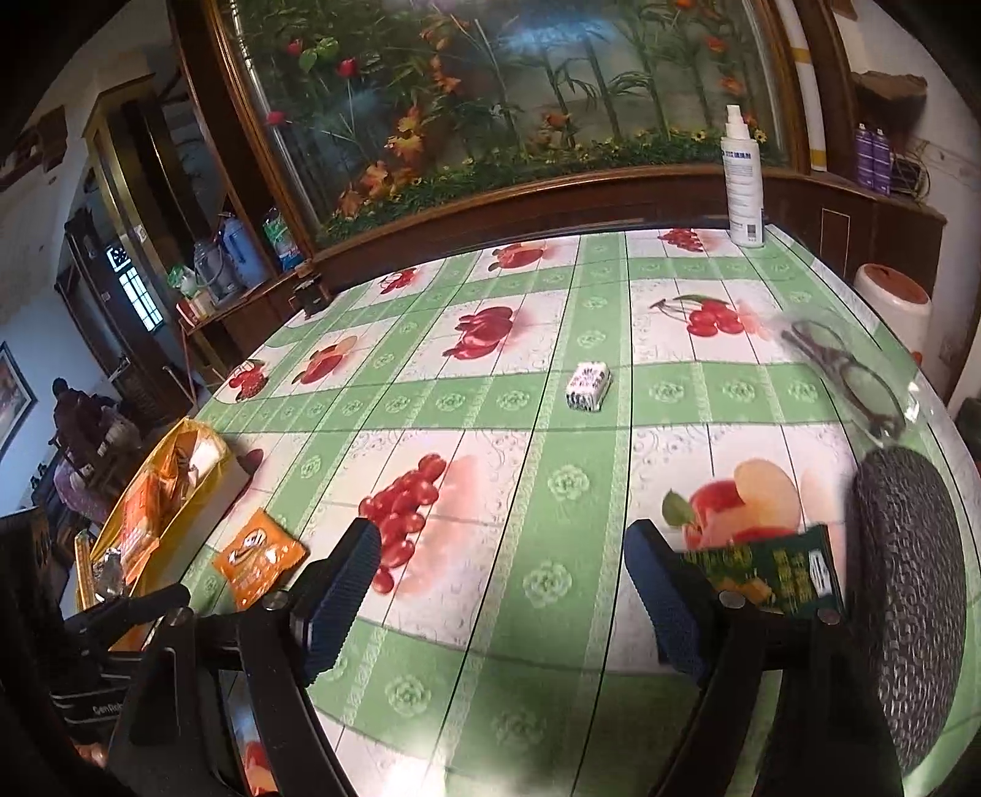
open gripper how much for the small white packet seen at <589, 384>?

2.4 centimeters

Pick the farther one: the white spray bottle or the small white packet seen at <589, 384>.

The white spray bottle

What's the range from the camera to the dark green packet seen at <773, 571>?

11.9 centimeters

